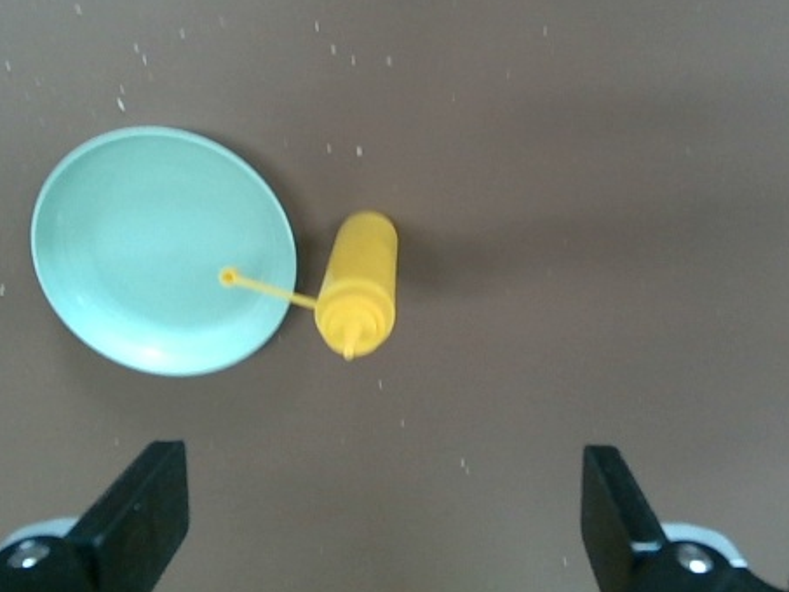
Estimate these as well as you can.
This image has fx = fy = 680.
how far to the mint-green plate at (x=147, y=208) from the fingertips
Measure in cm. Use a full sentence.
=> The mint-green plate is located 41.9 cm from the end effector's fingertips.
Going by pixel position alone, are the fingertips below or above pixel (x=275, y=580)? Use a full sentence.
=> The fingertips appear above pixel (x=275, y=580) in the shot.
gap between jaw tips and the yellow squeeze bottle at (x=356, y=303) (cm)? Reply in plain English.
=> Distance from the fingertips to the yellow squeeze bottle at (x=356, y=303): 23.3 cm.
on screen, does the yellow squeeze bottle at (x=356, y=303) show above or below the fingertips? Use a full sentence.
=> The yellow squeeze bottle at (x=356, y=303) appears above the fingertips in the photo.
